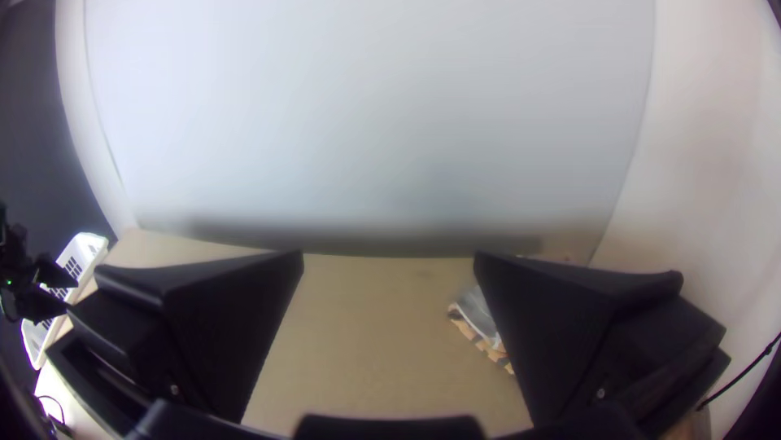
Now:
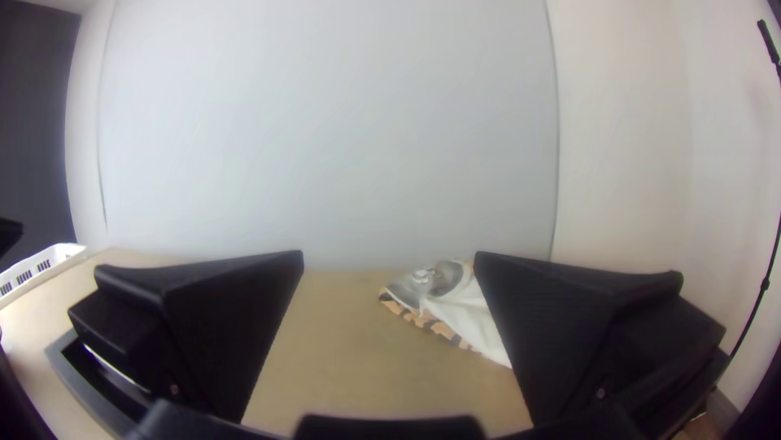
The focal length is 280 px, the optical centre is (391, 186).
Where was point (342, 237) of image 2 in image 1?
[393, 195]
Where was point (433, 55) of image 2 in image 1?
out of view
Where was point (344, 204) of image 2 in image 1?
[396, 159]
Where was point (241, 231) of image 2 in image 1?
[270, 189]
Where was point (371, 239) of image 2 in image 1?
[426, 198]
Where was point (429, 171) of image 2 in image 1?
[504, 125]
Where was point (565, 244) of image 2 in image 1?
[627, 218]
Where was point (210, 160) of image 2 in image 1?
[220, 111]
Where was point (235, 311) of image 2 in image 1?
on the gripper
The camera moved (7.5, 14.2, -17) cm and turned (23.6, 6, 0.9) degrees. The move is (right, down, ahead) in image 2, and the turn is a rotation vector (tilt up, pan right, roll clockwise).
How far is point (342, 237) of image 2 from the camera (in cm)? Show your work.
Match in image 1: (393, 195)
Lens distortion: small
With the camera's turn undone = (393, 195) rotated by (-23.6, -6, -0.9) degrees = (363, 320)
Disparity in y = 320 − 237 = 83 px
Pixels from centre = 320 − 186 = 134 px
Depth = (focal length × move down − pixels from centre × move ahead) / disparity = (280 × 14.2 − 134 × (-17)) / 83 = (3976 − (-2278)) / 83 = 6254 / 83 = 75.3 cm
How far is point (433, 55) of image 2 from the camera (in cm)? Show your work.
Match in image 1: out of view, so can't triangulate
Depth ≈ 70.3 cm
